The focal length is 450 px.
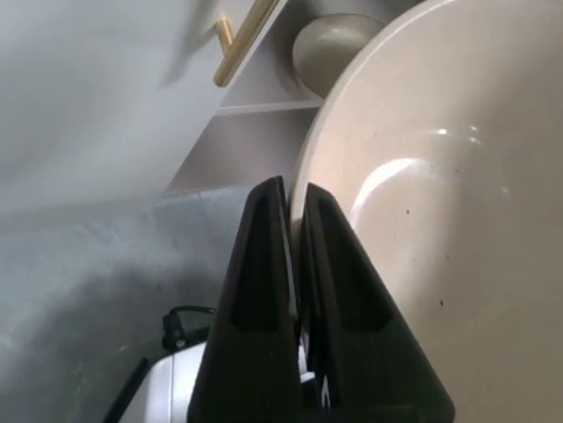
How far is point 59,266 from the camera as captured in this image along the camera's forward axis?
2.318 ft

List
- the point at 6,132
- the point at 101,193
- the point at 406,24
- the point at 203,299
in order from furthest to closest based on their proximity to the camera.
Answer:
1. the point at 203,299
2. the point at 101,193
3. the point at 6,132
4. the point at 406,24

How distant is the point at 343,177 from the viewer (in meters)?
0.16

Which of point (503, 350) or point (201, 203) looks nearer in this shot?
point (503, 350)

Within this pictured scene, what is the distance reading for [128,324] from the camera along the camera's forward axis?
745 millimetres

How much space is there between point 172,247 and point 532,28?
726 mm

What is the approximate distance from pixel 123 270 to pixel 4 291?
18.1cm

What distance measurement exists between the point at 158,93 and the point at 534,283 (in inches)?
12.16

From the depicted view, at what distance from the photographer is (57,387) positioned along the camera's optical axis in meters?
0.68

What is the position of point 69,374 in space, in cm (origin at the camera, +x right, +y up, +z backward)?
(-33.7, -25.8, -68.9)

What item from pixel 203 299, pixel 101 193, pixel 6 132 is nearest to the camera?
pixel 6 132

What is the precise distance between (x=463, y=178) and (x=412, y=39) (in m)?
0.07

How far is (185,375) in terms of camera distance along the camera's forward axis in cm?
53.4

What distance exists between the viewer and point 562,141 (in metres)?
0.17

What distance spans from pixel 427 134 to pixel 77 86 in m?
0.27

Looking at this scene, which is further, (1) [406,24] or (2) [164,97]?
(2) [164,97]

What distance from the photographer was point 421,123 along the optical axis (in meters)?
0.17

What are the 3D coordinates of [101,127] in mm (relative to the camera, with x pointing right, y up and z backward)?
(-164, 76, -399)

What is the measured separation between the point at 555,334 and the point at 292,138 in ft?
2.00

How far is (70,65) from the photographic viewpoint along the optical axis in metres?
0.30

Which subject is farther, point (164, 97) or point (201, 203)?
point (201, 203)

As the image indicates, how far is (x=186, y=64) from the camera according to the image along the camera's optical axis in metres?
0.34

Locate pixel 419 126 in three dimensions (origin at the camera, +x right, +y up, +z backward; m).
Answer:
(0.051, 0.032, -0.170)
